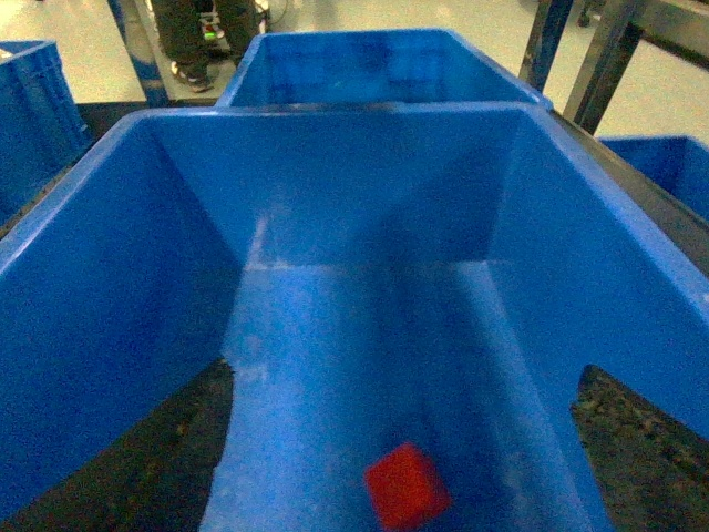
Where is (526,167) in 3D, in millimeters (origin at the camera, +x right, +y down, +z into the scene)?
(139, -93, 380)

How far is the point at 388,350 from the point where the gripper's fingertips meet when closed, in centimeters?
30.0

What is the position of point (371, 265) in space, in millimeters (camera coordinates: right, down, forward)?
(9, -11, 481)

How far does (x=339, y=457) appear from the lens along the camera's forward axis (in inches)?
12.73

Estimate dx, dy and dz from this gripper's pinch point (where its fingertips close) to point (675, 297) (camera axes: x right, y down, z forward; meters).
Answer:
(0.138, -0.013, 0.109)

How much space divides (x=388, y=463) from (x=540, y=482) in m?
0.114

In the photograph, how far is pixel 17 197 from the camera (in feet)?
1.976

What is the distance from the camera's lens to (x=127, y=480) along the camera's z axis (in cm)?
6.5

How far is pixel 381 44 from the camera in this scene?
75.6 centimetres

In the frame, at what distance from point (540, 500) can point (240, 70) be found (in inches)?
22.20

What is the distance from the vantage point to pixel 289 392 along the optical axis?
36.4cm

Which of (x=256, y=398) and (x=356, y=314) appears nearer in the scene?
(x=256, y=398)

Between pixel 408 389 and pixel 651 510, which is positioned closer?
pixel 651 510

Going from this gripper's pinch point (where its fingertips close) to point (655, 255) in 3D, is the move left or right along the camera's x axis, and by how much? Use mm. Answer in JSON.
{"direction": "right", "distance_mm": 139}

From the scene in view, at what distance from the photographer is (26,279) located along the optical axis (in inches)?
9.18

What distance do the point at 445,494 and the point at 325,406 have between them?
11.3 cm

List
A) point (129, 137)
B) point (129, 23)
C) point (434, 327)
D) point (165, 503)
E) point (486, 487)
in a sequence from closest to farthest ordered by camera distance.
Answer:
1. point (165, 503)
2. point (486, 487)
3. point (129, 137)
4. point (434, 327)
5. point (129, 23)

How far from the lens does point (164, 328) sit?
14.99 inches

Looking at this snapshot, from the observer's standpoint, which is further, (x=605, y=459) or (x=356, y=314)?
(x=356, y=314)

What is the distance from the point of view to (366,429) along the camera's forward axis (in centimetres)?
34.0

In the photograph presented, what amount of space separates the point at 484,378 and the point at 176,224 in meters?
0.308

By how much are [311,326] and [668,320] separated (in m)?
0.284

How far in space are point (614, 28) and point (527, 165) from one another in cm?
50.6

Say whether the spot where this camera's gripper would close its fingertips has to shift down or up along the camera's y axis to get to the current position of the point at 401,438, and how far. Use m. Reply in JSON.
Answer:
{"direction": "down", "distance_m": 0.099}

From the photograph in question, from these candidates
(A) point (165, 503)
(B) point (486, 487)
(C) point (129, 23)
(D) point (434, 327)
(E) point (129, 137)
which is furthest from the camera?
(C) point (129, 23)

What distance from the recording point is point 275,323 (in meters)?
0.422

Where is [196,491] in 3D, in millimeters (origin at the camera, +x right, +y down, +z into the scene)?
(-32, 41, 84)
